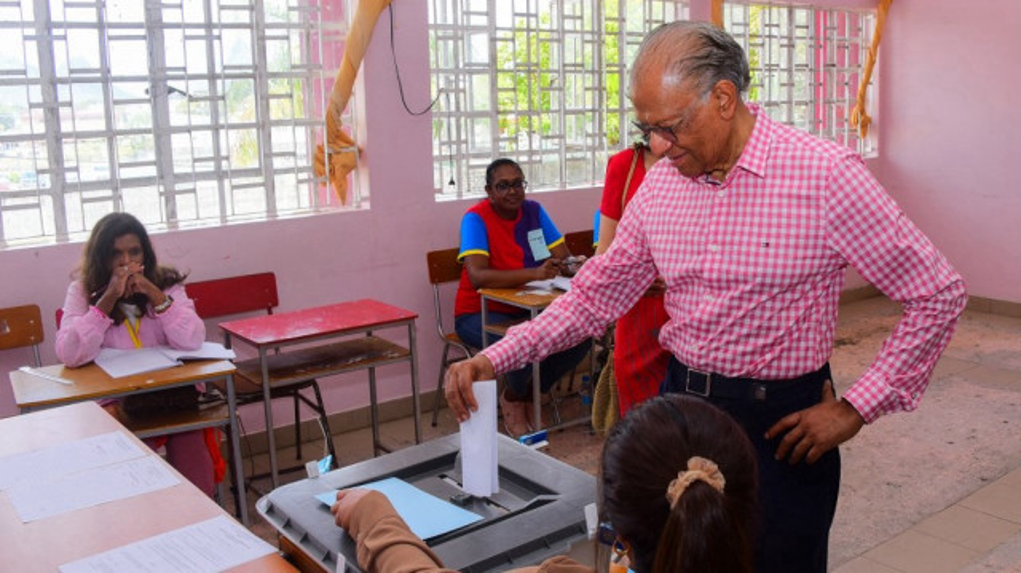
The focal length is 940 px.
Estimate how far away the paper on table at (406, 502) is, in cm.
155.7
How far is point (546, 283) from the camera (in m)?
4.561
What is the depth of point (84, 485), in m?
1.864
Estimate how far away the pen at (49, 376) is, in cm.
320.3
